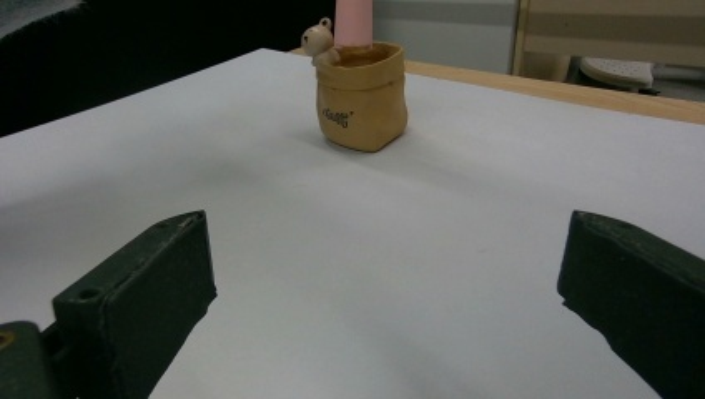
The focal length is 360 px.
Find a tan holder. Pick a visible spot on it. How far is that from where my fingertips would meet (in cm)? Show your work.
Where the fingertips would meet: at (380, 227), depth ~ 11.2 cm
Tan holder: at (361, 103), depth ~ 29.5 cm
Forward = object depth - fingertip depth = 29.5 - 11.2 = 18.3 cm
Right of the fingertips ~ 0.0 cm
Down from the fingertips ~ -8.7 cm
Straight-line distance = sqrt(forward**2 + right**2 + down**2) = sqrt(18.3**2 + 0.0**2 + (-8.7)**2) = 20.3 cm
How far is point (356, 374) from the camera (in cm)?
16.4
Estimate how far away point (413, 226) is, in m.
0.24
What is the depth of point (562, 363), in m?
0.16
